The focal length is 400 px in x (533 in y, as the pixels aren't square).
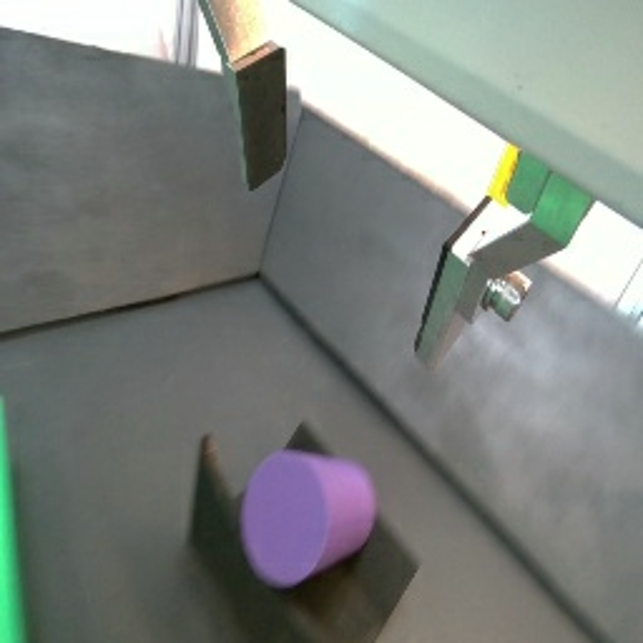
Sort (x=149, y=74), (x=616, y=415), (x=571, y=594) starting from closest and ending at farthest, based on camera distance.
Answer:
1. (x=571, y=594)
2. (x=616, y=415)
3. (x=149, y=74)

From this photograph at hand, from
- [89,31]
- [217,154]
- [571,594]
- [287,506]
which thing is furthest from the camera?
[89,31]

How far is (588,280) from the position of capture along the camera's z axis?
47.1 centimetres

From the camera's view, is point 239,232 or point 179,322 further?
point 239,232

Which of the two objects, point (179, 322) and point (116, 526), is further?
point (179, 322)

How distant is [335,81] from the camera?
645mm

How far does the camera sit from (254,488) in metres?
0.21

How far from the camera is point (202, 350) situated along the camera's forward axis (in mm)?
404

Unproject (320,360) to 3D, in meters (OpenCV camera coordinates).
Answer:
(0.007, 0.031, 0.454)

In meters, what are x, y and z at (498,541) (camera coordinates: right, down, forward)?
(0.167, 0.147, 0.352)

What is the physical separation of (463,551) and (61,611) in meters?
0.29

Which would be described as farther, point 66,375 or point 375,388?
point 375,388

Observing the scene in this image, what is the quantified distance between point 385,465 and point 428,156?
0.35m

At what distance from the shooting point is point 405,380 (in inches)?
16.49

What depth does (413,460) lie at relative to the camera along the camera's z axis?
0.39 m

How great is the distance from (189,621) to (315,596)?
8.1 cm

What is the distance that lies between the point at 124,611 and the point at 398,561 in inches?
6.91

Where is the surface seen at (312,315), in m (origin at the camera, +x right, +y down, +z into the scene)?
(-0.001, -0.008, 0.477)

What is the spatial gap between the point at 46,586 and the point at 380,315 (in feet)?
1.13

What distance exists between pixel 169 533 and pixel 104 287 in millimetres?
211

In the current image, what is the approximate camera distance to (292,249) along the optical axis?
51.9 cm

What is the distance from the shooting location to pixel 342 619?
258 millimetres

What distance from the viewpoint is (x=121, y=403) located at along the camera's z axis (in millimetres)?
330
